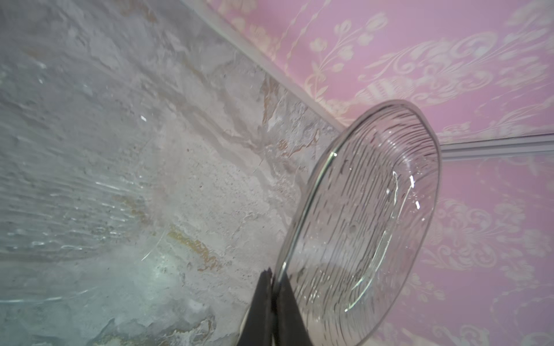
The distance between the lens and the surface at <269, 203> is 27.9 cm.
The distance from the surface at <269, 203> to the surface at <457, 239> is 54.0 cm.
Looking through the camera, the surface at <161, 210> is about 18.0 cm away.
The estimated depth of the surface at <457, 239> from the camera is 49.9 cm.
